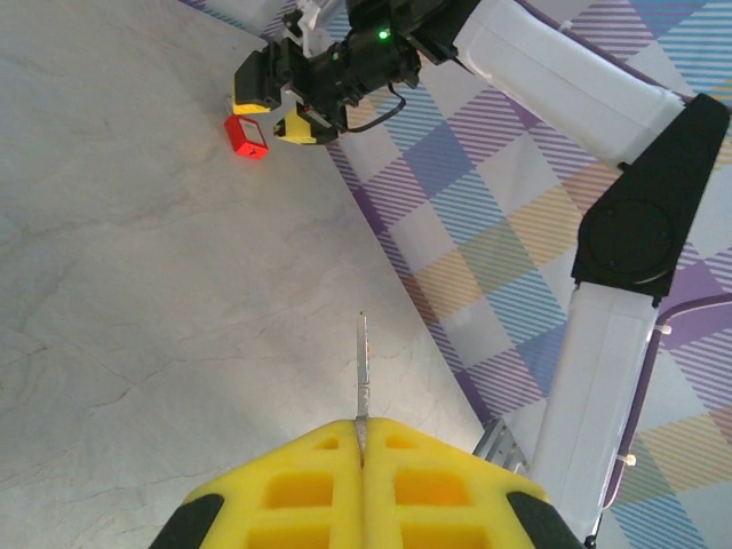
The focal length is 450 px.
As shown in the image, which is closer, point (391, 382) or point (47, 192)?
point (47, 192)

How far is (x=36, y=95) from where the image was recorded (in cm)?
35.3

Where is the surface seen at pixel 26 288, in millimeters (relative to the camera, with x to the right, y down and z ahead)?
(-208, 8, 278)

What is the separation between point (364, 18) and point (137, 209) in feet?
0.906

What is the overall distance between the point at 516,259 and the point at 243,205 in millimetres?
405

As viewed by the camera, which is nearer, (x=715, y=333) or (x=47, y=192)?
(x=47, y=192)

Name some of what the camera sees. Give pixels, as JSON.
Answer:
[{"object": "key", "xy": [363, 371]}]

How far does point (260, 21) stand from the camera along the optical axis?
73.2 centimetres

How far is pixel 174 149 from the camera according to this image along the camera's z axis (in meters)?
0.443

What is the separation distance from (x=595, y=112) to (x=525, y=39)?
8.0cm

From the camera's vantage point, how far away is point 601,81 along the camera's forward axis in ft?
1.038

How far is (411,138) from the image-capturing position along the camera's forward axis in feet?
2.369

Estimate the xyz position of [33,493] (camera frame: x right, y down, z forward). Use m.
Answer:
(-0.170, 0.114, 0.232)

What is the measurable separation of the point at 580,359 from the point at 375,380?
0.237m

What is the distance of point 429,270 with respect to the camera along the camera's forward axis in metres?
0.734

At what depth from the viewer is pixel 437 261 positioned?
0.726 m

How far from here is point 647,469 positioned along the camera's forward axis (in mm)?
615
